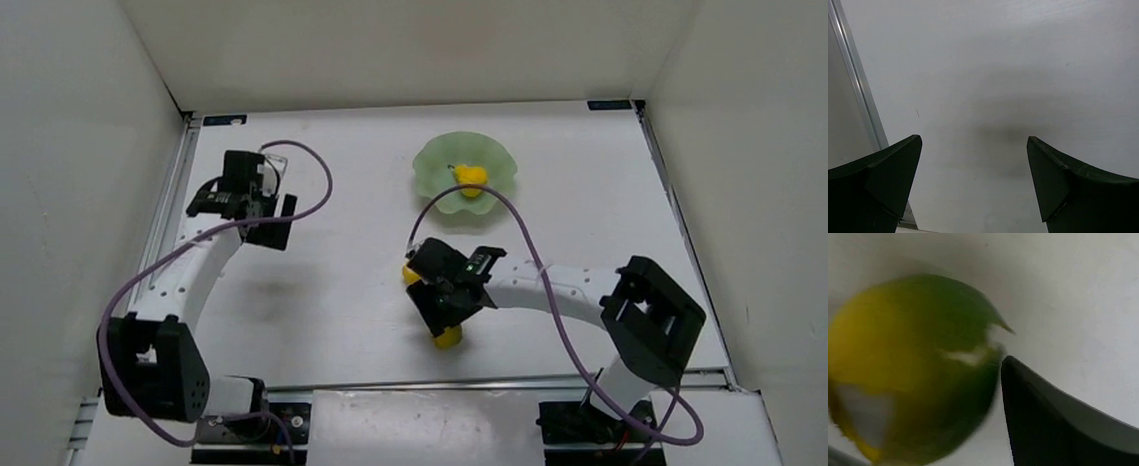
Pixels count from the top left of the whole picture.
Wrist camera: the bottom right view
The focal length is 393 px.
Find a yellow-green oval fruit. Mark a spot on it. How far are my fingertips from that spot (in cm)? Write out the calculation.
Where the fingertips would meet: at (913, 363), depth ≈ 14.9 cm
Yellow-green oval fruit: at (911, 368), depth ≈ 10.9 cm
Ahead = object depth − fingertip depth = 10.9 − 14.9 = -4.0 cm
Right of the fingertips ≈ 0.1 cm
Down from the fingertips ≈ -0.3 cm
Straight-line distance = √(ahead² + right² + down²) = √((-4.0)² + 0.1² + (-0.3)²) = 4.0 cm
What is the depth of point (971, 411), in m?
0.119
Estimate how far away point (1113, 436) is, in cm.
7.5
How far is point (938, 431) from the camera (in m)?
0.116
